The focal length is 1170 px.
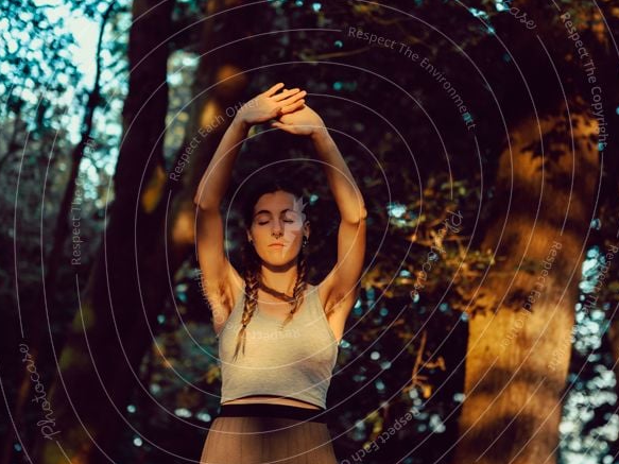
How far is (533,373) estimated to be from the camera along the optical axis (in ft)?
30.0

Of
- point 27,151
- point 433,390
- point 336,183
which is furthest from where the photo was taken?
point 27,151

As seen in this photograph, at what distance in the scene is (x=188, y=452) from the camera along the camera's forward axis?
1704 cm

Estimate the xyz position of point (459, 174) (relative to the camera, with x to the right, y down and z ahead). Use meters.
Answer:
(1.41, -0.54, 11.07)

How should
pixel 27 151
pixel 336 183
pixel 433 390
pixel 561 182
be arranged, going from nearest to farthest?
pixel 336 183 → pixel 561 182 → pixel 433 390 → pixel 27 151

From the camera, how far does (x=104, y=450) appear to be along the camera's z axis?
10.7 meters

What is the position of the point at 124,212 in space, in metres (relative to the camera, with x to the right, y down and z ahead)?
(-1.73, -0.18, 10.95)

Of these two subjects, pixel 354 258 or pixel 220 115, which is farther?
pixel 220 115

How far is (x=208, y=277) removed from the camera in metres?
5.97

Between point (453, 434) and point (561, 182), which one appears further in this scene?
point (453, 434)

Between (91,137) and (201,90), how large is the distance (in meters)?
1.97

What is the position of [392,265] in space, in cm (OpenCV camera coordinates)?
(73, 30, 1041)

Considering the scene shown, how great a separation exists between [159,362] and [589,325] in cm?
827

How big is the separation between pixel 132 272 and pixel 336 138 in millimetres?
2426

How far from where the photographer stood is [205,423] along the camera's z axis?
1774cm

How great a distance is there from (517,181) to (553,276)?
828mm

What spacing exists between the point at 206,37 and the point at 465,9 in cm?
250

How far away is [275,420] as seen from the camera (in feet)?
18.1

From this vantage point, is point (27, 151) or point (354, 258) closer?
point (354, 258)

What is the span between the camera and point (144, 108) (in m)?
11.0

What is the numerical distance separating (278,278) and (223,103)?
499 cm

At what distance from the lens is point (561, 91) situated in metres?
9.48

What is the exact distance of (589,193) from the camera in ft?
31.1
